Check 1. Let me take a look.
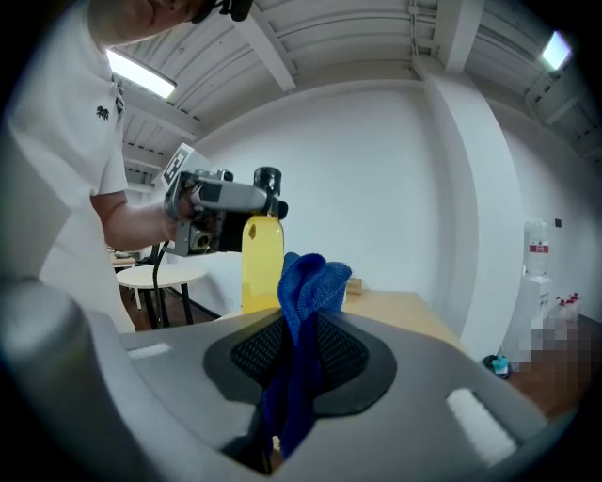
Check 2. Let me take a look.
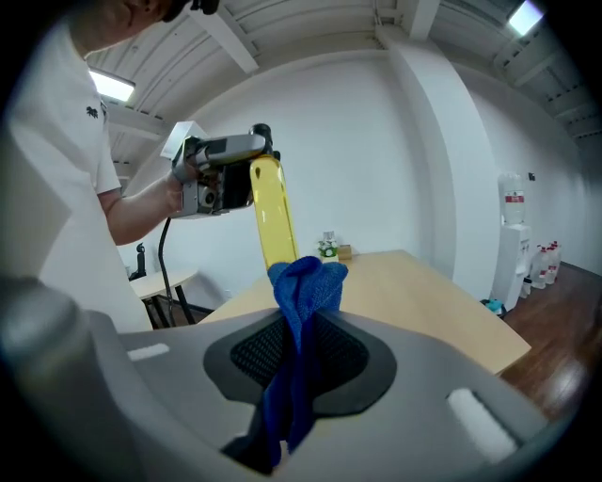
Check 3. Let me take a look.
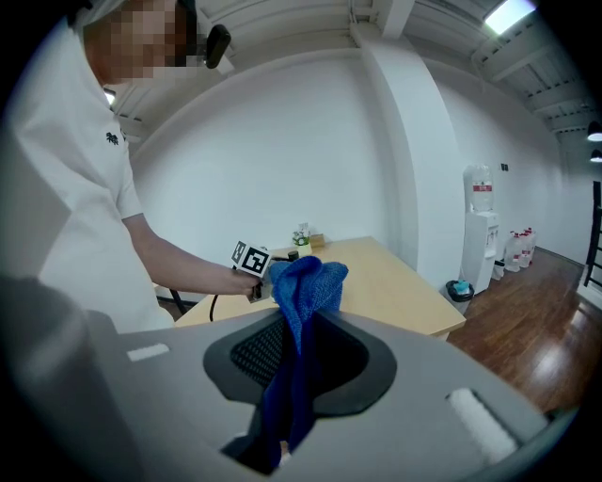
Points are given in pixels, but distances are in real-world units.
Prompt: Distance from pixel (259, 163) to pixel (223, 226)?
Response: Close to 71.1 centimetres.

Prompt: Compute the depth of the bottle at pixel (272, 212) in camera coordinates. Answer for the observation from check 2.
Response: About 15.2 centimetres.

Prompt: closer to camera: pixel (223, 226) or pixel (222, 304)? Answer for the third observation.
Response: The closer one is pixel (222, 304).

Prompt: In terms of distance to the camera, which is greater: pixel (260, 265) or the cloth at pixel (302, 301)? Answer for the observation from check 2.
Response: Pixel (260, 265) is deeper.

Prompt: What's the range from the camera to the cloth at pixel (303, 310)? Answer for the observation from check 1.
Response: Looks like 9.6 centimetres.

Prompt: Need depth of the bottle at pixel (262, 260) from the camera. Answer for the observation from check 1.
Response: I'd say 12.4 centimetres.

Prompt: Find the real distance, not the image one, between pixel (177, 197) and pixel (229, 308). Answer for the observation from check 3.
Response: 164.4 centimetres or so.

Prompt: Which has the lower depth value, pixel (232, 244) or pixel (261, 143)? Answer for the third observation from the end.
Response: Going with pixel (232, 244).

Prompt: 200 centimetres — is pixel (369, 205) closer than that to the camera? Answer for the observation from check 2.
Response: yes

